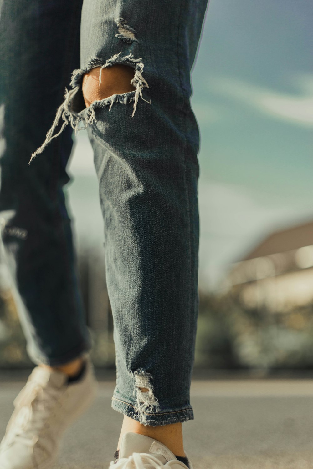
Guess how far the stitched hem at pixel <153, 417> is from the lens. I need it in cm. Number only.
105.9
